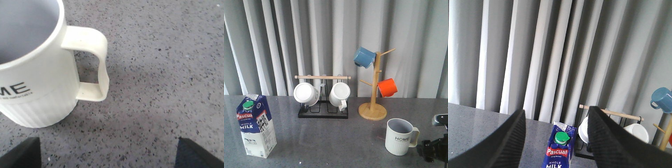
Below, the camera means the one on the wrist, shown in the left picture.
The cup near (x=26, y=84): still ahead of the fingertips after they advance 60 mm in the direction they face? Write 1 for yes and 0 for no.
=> 0
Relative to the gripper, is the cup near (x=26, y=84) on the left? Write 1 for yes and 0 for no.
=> 1
